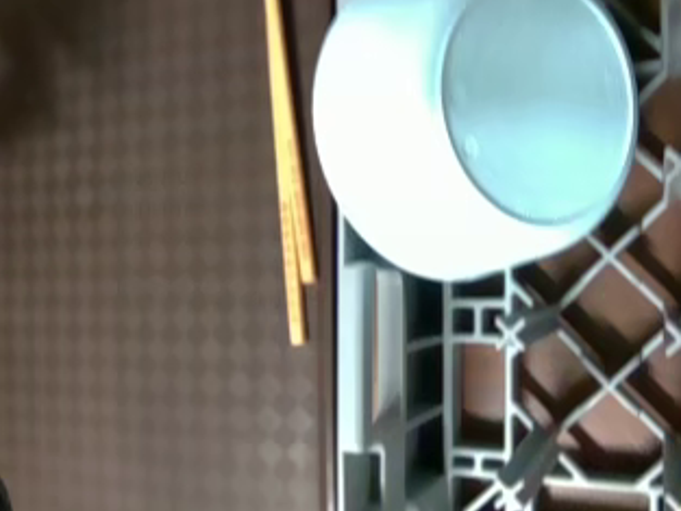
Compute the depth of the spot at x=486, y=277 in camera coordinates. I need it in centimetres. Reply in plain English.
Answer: Roughly 31.6 cm.
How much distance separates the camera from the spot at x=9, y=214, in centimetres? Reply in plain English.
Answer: Its depth is about 45.1 cm.
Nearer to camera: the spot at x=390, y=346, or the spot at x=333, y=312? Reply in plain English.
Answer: Going with the spot at x=390, y=346.
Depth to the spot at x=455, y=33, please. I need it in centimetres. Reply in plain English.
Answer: I'd estimate 20.5 cm.
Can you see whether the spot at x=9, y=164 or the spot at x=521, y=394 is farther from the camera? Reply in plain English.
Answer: The spot at x=9, y=164 is more distant.
